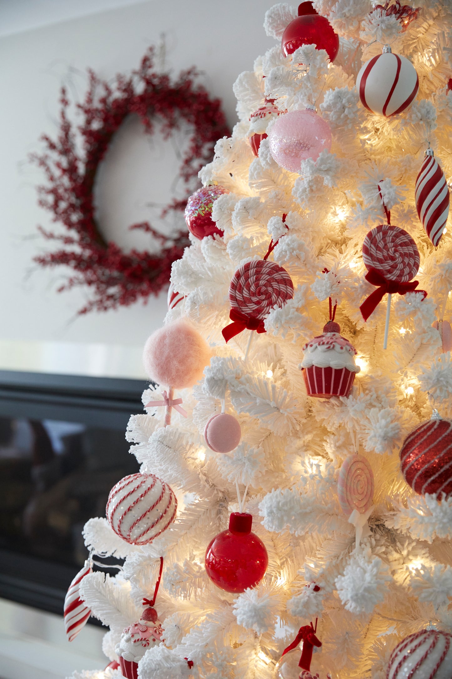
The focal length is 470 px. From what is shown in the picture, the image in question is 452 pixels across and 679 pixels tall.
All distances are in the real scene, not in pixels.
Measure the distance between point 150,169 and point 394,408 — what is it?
1240mm

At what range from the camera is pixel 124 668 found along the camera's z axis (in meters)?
0.64

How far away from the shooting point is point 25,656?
1.51 meters

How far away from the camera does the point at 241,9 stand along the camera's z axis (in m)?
1.38

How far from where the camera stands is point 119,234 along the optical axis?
1568 mm

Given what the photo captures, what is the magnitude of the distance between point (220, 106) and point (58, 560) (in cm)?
163

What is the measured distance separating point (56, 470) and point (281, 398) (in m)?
1.39

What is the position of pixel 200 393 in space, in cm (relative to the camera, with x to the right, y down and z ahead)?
(-3, 7, 62)

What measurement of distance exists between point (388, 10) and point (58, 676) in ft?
5.99

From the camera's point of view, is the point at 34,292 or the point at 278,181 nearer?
the point at 278,181

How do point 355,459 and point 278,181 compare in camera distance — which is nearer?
point 355,459

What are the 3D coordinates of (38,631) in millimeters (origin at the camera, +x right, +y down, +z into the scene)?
(-646, 1005, 1605)

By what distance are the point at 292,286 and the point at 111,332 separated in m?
1.06

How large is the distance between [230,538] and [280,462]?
12cm

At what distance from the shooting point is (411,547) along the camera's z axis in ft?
1.82

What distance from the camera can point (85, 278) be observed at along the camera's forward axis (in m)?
1.57

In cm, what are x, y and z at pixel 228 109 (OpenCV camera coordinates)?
(1, -69, 140)

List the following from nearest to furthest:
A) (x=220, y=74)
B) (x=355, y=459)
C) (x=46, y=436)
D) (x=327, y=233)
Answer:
(x=355, y=459) → (x=327, y=233) → (x=220, y=74) → (x=46, y=436)

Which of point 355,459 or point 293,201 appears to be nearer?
point 355,459

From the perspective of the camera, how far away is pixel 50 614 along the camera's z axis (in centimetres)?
163

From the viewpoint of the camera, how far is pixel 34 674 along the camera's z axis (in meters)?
1.46

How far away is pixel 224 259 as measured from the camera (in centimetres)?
72

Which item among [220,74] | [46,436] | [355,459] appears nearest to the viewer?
[355,459]
